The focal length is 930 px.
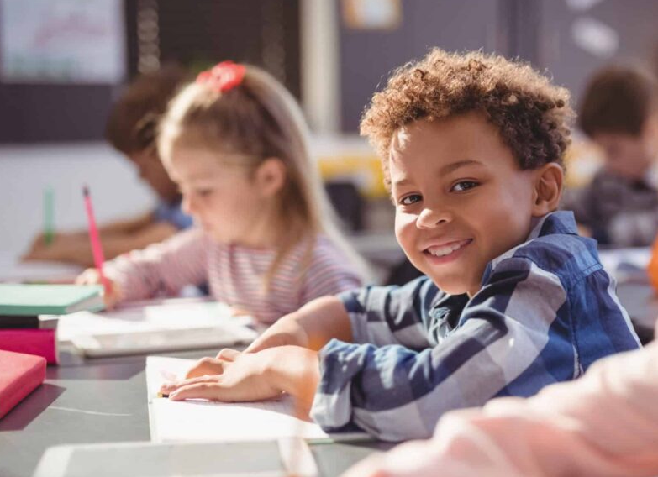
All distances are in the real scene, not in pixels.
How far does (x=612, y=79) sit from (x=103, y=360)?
2.22 m

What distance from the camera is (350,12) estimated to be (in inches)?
179

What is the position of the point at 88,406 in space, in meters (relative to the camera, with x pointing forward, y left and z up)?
(1.02, 0.26, -0.18)

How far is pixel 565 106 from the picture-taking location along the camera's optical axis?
1146 millimetres

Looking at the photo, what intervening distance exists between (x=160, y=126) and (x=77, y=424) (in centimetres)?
140

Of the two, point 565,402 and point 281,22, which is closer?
point 565,402

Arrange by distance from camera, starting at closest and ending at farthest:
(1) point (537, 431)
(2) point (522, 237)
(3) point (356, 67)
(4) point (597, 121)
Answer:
(1) point (537, 431) < (2) point (522, 237) < (4) point (597, 121) < (3) point (356, 67)

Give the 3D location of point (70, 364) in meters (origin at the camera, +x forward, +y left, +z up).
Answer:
(1.25, 0.34, -0.17)

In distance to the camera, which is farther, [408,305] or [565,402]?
[408,305]

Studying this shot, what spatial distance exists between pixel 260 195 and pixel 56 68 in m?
2.59

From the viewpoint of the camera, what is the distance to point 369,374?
90 cm

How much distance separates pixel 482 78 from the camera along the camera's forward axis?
1060 millimetres

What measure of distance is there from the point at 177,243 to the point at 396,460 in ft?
5.14

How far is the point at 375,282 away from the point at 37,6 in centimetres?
238

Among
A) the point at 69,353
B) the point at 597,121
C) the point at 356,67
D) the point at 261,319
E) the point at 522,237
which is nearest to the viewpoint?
the point at 522,237

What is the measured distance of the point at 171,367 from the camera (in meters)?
1.18

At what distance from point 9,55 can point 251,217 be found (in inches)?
102

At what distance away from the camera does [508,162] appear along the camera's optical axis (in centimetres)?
106

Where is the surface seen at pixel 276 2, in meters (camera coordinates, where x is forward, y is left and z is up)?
(4.58, 0.25, 1.16)

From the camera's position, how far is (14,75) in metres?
4.07

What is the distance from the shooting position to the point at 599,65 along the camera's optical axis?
4.81 m

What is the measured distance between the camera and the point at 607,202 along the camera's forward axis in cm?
297

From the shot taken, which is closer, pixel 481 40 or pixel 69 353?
pixel 69 353
